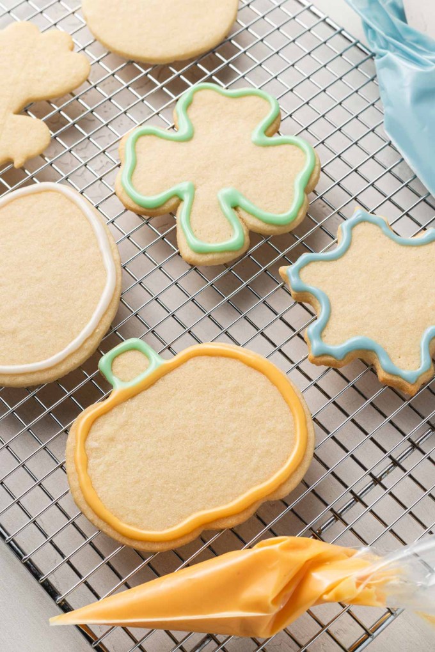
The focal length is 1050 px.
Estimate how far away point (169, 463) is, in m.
0.347
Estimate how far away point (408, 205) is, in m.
0.399
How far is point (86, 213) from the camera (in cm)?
38.1
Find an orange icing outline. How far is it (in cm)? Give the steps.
Pixel: (203, 514)
Endpoints: (82, 492), (297, 396)
Span in pixels = sqrt((297 - 82)^2 + (492 - 396)^2) = 235 px
Physical span ≈ 7.8 cm
Depth = focal length * physical span / span in pixels = 1050 * 7.8 / 235 = 34.9 cm
